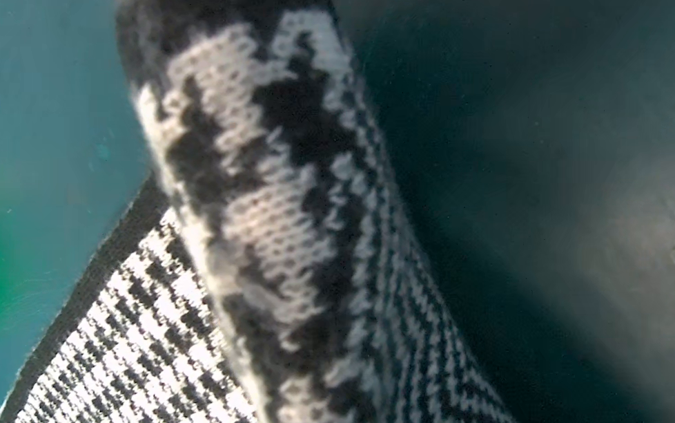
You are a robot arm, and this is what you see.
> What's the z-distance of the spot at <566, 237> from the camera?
Roughly 13.8cm
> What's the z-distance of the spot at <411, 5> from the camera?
Roughly 14.0cm
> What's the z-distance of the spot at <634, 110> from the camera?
Roughly 12.2cm
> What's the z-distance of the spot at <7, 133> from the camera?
Roughly 25.9cm
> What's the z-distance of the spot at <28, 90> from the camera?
Roughly 23.7cm
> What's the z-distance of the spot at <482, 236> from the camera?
Roughly 15.0cm
